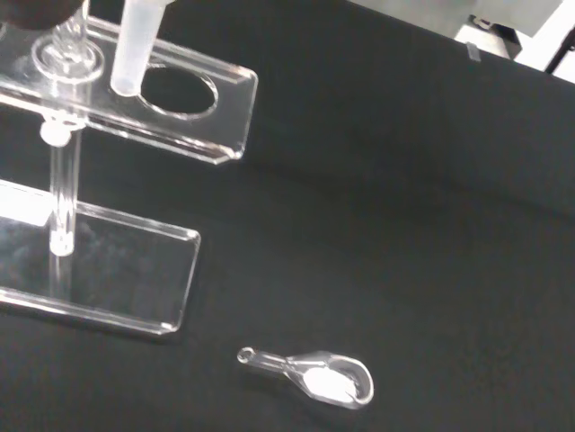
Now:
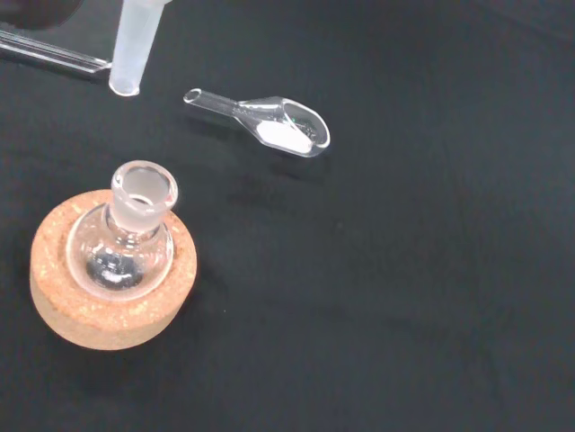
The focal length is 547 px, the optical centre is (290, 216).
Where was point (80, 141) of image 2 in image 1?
[143, 412]
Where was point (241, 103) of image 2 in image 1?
[290, 360]
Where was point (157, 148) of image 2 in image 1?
[211, 411]
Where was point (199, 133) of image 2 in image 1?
[249, 390]
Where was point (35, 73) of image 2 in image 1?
[111, 341]
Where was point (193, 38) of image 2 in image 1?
[251, 282]
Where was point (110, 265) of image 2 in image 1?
out of view
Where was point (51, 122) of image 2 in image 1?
[120, 394]
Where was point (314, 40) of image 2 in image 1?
[362, 268]
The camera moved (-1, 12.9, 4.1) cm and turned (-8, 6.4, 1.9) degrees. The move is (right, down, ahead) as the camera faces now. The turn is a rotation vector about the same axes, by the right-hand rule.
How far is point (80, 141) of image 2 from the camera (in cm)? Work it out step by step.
Same point in image 1: (143, 412)
Lens distortion: small
With the camera's turn undone = (143, 412) rotated by (8, -6.4, -1.9) degrees = (88, 340)
Shift in y = 340 - 141 = 199 px
Pixels from centre = 340 - 216 = 124 px
Depth = (focal length * move down - pixels from centre * move ahead) / shift = (547 * 12.9 - 124 * 4.1) / 199 = (7056.3 - 508.4) / 199 = 6547.9 / 199 = 32.9 cm
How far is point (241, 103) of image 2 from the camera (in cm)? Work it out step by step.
Same point in image 1: (290, 360)
Lens distortion: small
With the camera's turn undone = (290, 360) rotated by (8, -6.4, -1.9) degrees = (233, 282)
Shift in y = 282 - 103 = 179 px
Pixels from centre = 282 - 216 = 66 px
Depth = (focal length * move down - pixels from centre * move ahead) / shift = (547 * 12.9 - 66 * 4.1) / 179 = (7056.3 - 270.6) / 179 = 6785.7 / 179 = 37.9 cm
